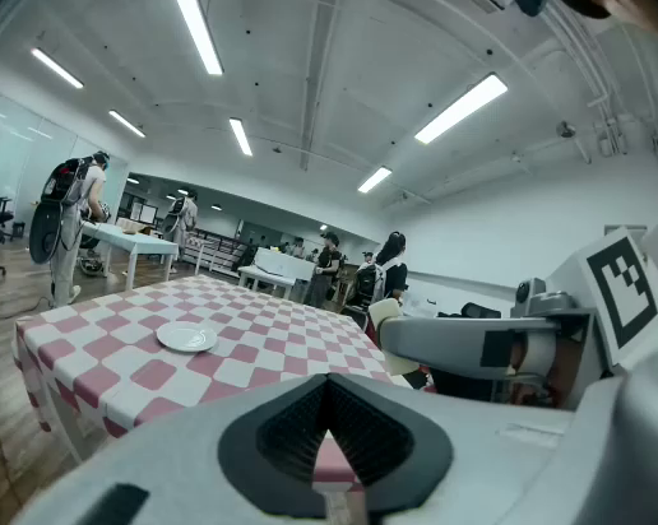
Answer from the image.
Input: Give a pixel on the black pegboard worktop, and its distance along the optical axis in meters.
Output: I can't tell, because I don't see any black pegboard worktop.
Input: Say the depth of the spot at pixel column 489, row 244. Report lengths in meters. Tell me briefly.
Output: 2.35 metres or so.
